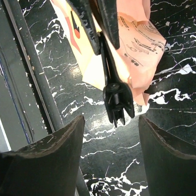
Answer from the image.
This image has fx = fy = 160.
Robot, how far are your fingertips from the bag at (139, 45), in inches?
The bag at (139, 45) sits 3.4 inches from the gripper's fingertips.

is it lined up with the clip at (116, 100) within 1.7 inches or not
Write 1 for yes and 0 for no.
1

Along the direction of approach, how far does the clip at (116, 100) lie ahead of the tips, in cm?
Moving straight along its axis, the tool tip reaches the level of the clip at (116, 100) after 0.7 centimeters.

